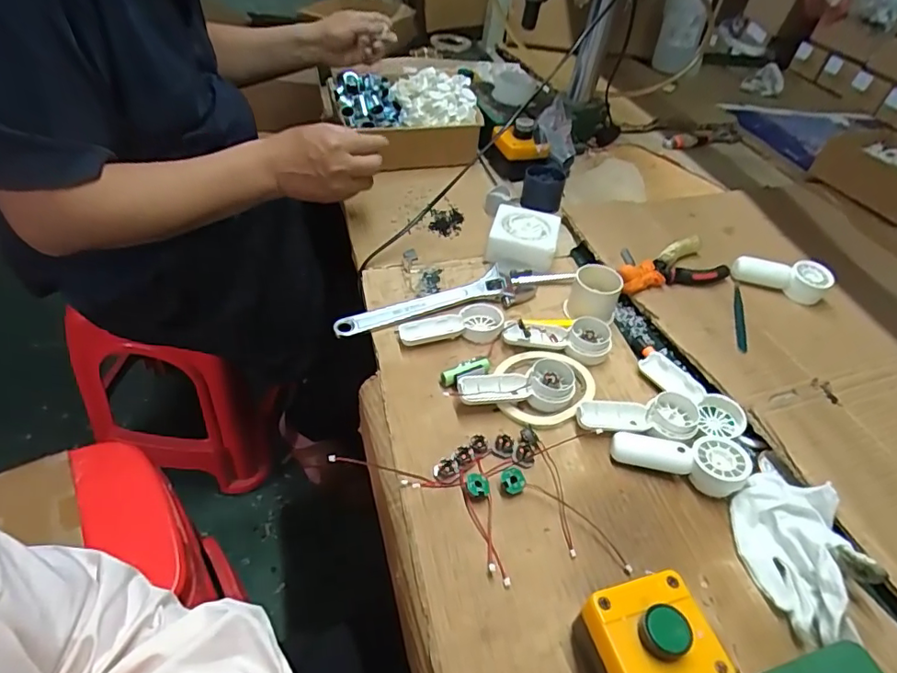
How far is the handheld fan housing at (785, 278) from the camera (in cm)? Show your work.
Opposite edges: (737, 257), (828, 291)
Real span across the line of sight ~ 12.0 cm
Span in the image = sqrt((828 - 737)**2 + (291 - 257)**2) = 97 px
Focal length ~ 540 px
Distance = focal length * real span / span in the image = 540 * 12.0 / 97 = 66.8 cm
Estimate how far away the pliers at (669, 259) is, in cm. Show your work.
Opposite edges: (622, 289), (730, 270)
Real span across the line of sight ~ 13.3 cm
Span in the image = sqrt((730 - 622)**2 + (289 - 270)**2) = 110 px
Distance = focal length * real span / span in the image = 540 * 13.3 / 110 = 65.3 cm
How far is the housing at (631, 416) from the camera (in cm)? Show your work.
Opposite edges: (578, 407), (699, 419)
Real span across the line of sight ~ 11.3 cm
Span in the image = sqrt((699 - 578)**2 + (419 - 407)**2) = 122 px
Distance = focal length * real span / span in the image = 540 * 11.3 / 122 = 50.0 cm
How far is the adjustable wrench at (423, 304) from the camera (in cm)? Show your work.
Opposite edges: (334, 323), (506, 281)
Real span across the line of sight ~ 19.6 cm
Span in the image = sqrt((506 - 334)**2 + (323 - 281)**2) = 177 px
Distance = focal length * real span / span in the image = 540 * 19.6 / 177 = 59.8 cm
